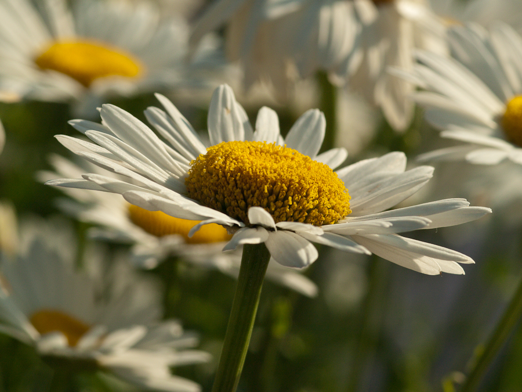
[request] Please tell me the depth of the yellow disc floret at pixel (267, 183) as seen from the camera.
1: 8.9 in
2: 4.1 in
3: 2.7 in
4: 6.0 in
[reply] 2
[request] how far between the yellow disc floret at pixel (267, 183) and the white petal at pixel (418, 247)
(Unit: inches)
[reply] 0.8 in.
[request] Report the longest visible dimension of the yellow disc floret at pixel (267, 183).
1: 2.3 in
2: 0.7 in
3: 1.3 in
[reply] 2
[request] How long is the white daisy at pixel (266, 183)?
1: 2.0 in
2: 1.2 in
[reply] 1
